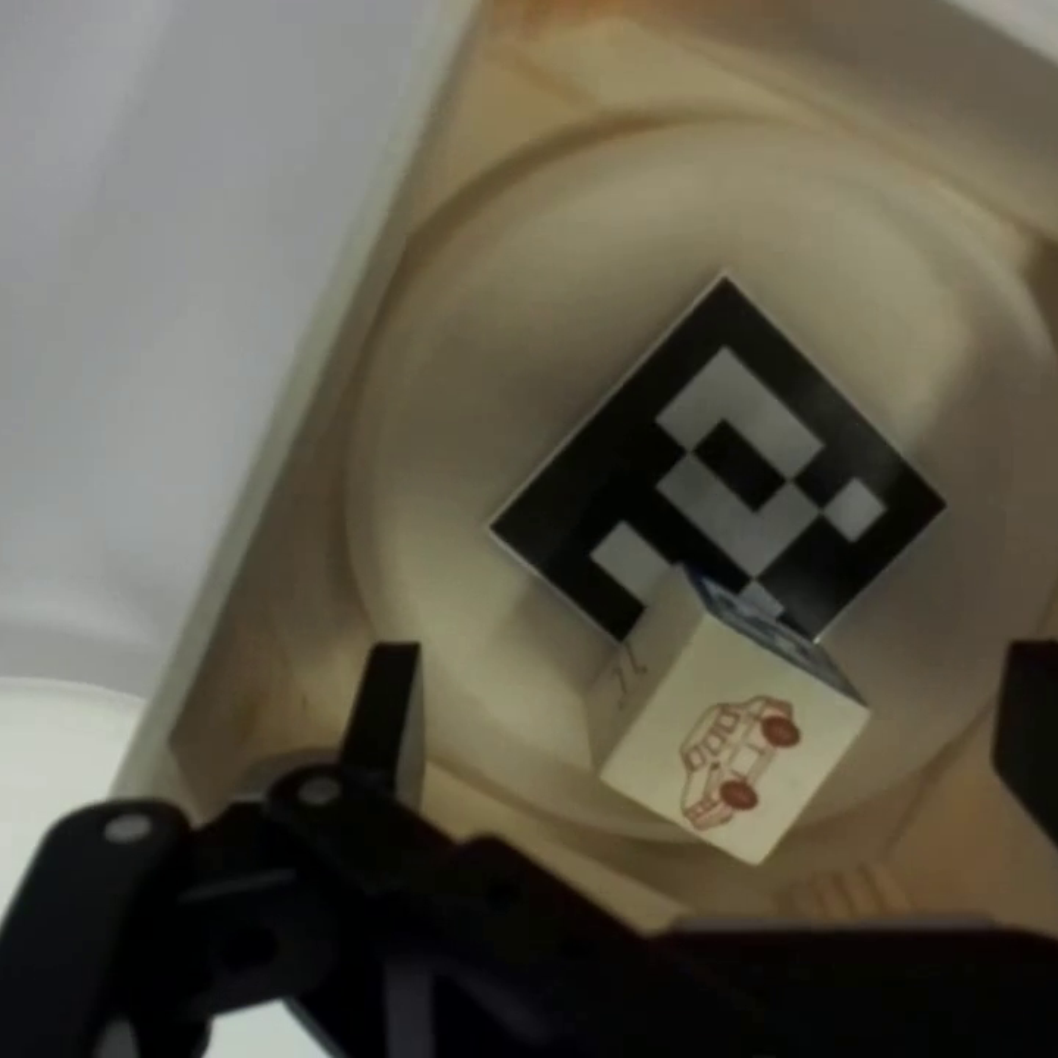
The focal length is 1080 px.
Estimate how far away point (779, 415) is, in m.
0.171
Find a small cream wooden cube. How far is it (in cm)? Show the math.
Position in the image: (725, 748)
Endpoints: (617, 658), (823, 782)
Size in pixels = √((823 − 617)² + (782 − 658)²) = 240 px
True size ≈ 3.6 cm
Distance = focal length × true size ÷ size in pixels = 1080 × 3.6 ÷ 240 = 16.2 cm
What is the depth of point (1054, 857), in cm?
17.2
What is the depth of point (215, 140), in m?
0.159
